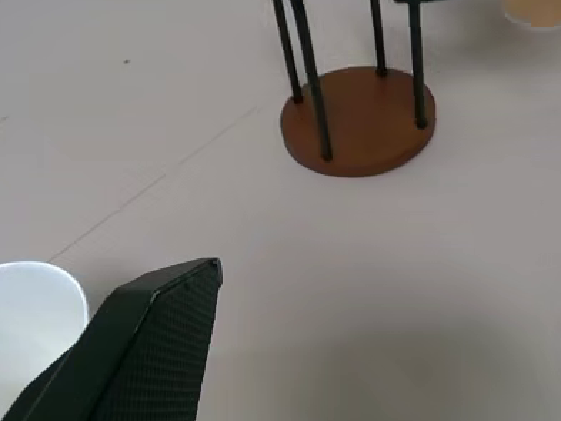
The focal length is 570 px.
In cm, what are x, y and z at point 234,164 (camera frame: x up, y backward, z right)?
(3.0, -38.2, -2.9)

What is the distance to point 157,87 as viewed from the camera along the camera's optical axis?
45.3cm

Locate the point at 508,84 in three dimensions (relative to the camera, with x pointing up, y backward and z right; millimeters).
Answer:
(88, -380, 159)

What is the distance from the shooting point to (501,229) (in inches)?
12.09

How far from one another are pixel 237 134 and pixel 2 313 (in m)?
0.19

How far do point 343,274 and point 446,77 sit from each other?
0.18 m

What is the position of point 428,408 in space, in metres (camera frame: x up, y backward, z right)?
(-0.091, -0.248, 0.068)

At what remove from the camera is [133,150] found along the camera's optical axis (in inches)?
16.20

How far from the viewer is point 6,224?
0.39 metres

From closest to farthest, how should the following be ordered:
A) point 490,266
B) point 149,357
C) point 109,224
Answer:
point 149,357
point 490,266
point 109,224

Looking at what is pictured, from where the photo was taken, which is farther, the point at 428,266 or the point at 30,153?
the point at 30,153

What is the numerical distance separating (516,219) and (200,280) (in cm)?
26.1

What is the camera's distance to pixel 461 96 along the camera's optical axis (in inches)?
14.95

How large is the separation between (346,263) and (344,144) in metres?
0.09

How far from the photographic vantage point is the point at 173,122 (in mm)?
423

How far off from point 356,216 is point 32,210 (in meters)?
0.22

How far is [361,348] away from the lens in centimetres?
27.6

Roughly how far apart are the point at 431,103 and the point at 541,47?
0.11 meters

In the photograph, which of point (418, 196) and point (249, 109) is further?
point (249, 109)

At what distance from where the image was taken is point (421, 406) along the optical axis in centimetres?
25.0

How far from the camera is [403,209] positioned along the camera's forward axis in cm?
33.0

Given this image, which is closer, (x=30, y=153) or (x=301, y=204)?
(x=301, y=204)

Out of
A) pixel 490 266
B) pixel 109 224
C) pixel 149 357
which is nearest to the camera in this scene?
pixel 149 357
